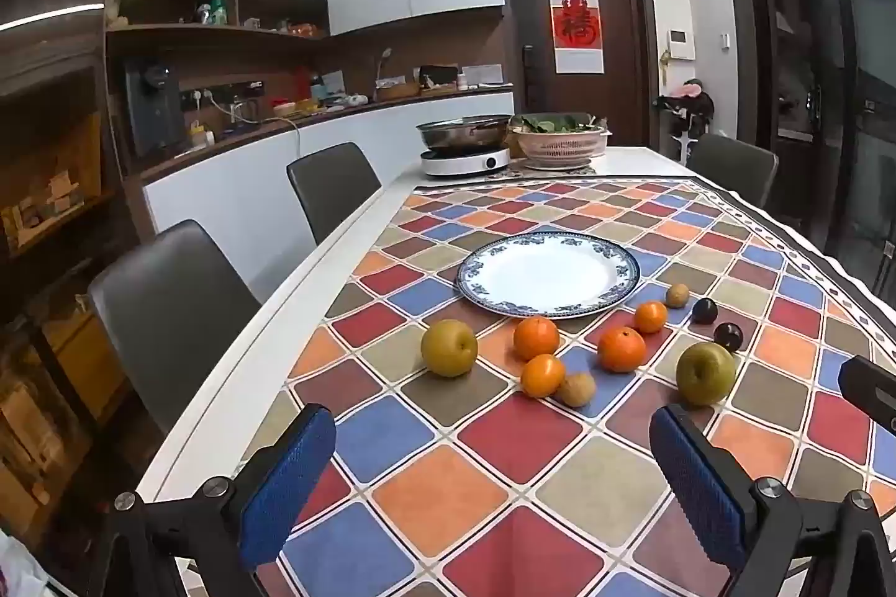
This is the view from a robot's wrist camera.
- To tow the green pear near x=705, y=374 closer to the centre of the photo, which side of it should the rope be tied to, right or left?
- left
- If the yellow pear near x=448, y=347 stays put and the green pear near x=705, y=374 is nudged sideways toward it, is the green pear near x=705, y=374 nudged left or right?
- left
